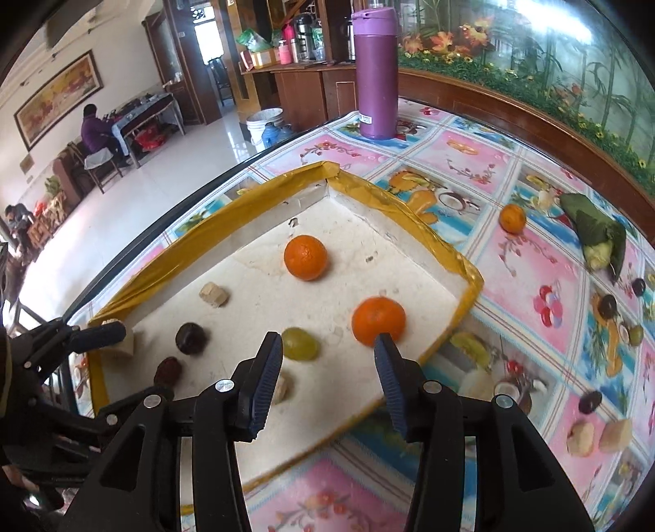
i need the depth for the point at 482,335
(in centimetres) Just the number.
16.2
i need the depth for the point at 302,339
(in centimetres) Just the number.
16.0
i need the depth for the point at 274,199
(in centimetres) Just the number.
22.6
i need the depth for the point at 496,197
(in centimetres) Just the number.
25.1
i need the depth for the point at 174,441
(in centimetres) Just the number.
5.8
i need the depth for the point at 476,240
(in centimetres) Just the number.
21.5
